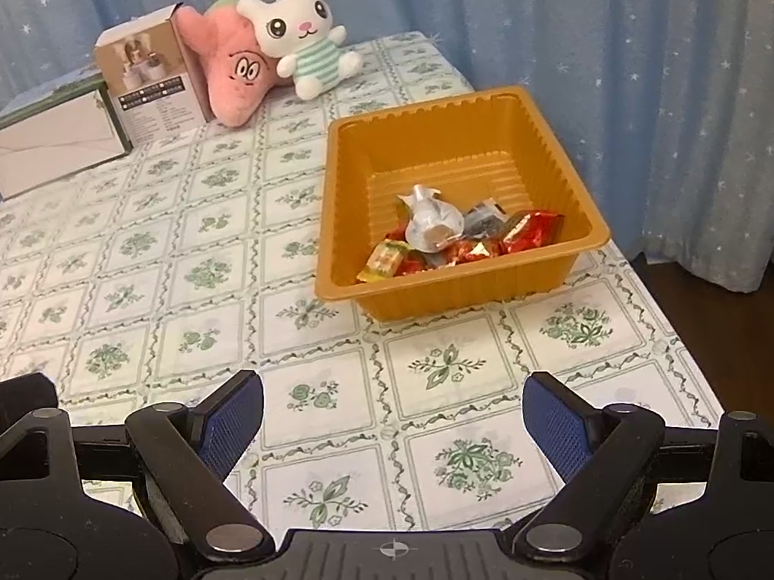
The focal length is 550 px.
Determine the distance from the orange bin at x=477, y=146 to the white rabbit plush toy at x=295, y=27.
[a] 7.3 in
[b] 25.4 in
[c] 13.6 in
c
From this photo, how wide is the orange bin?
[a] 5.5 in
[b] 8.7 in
b
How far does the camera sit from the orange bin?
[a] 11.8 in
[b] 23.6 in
b
